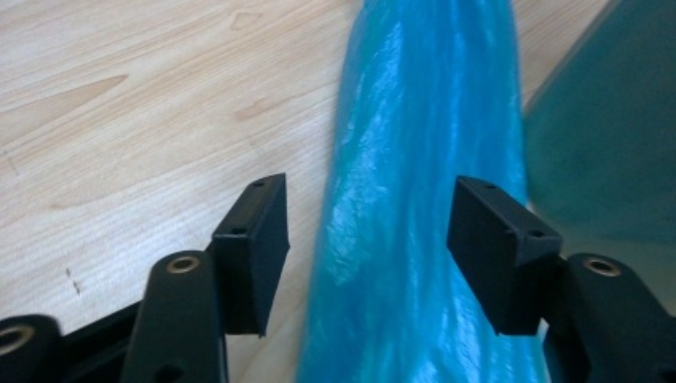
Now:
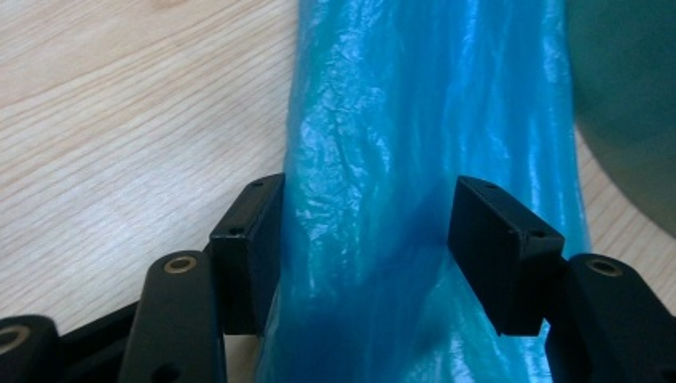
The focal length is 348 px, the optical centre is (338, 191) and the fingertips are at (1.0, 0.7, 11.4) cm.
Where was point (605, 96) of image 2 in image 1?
[549, 190]
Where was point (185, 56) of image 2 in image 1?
[256, 152]
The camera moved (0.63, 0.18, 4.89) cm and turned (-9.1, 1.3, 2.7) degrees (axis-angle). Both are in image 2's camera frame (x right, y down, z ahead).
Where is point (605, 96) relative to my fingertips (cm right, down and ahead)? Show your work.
In image 1: (549, 190)
Lens distortion: small
Corrected for the turn = (549, 190) rotated by (9.1, -1.3, -2.7) degrees = (540, 125)
Disparity in x = 540 - 605 = -65 px
Pixels from centre = 540 - 338 = 202 px
Depth = (focal length × move right - pixels from centre × move ahead) / disparity = (348 × 0.63 - 202 × 4.89) / (-65) = (219.24 - 987.78) / (-65) = -768.54 / (-65) = 11.8 cm
Right of the camera ≈ 9.2 cm
Down from the camera ≈ -3.3 cm
Offset = (right, down, depth) - fingertips = (9.2, -3.3, 11.8) - (1.0, 0.7, 11.4) = (8.2, -4.0, 0.4) cm
If I closed now, would that point be between the fingertips? no
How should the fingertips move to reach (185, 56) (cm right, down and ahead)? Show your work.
In image 1: (256, 152)
Lens distortion: small
Corrected for the turn = (256, 152) rotated by (9.1, -1.3, -2.7) degrees = (242, 98)
Disparity in x = 242 - 185 = 57 px
Pixels from centre = 242 - 338 = -96 px
Depth = (focal length × move right - pixels from centre × move ahead) / disparity = (348 × 0.63 - (-96) × 4.89) / 57 = (219.24 - (-469.44)) / 57 = 688.68 / 57 = 12.1 cm
Right of the camera = (x - centre x) × depth / focal length = (185 - 338) × 12.1 / 348 = -5.3 cm
Down from the camera = (y - centre y) × depth / focal length = (56 - 191) × 12.1 / 348 = -4.7 cm
Offset = (right, down, depth) - fingertips = (-5.3, -4.7, 12.1) - (1.0, 0.7, 11.4) = (-6.3, -5.4, 0.7) cm
If I closed now, would that point be between the fingertips? no
